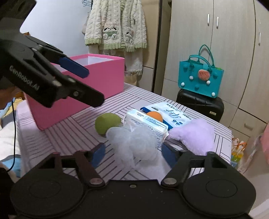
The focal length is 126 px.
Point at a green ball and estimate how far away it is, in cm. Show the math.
Location: (107, 123)
Endpoints: (95, 129), (117, 115)
Size in the image = √((117 − 95)² + (129 − 115)²) = 26 px
Real size ≈ 4.9 cm
Distance from the camera = focal length × real size / size in the image = 126 × 4.9 / 26 = 23.7 cm
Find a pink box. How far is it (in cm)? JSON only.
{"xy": [94, 81], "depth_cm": 29.4}
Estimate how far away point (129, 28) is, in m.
0.914
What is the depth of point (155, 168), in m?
0.182
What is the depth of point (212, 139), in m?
0.200
